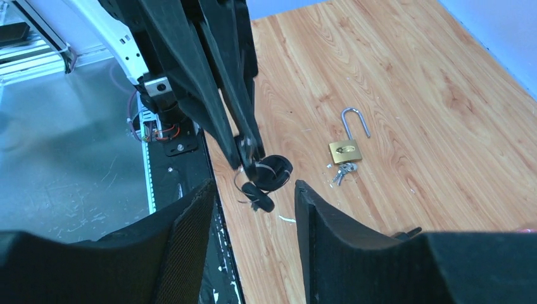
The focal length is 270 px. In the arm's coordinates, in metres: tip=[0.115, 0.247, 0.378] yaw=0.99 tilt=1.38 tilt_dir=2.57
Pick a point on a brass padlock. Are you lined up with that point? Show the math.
Brass padlock: pixel (346, 152)
Going straight down, the gripper lands at: (255, 186)
Offset right in the image ≈ 0.149 m
Offset up in the image ≈ 0.208 m
Image right, in the arm's axes = (cos(yaw), sin(yaw)) = (cos(0.99), sin(0.99)) = (0.549, 0.836)
Image up, in the arm's axes = (-sin(yaw), cos(yaw)) = (-0.836, 0.549)
Move = offset right × image right + offset up × image up = 0.149 × (0.549, 0.836) + 0.208 × (-0.836, 0.549) = (-0.092, 0.239) m
New position = tip + move = (0.115, 0.247) + (-0.092, 0.239) = (0.023, 0.486) m
Distance to move = √((-0.092)² + 0.239²) = 0.256 m
Lined up (within 0.02 m)? 0.256 ≥ 0.02, so no
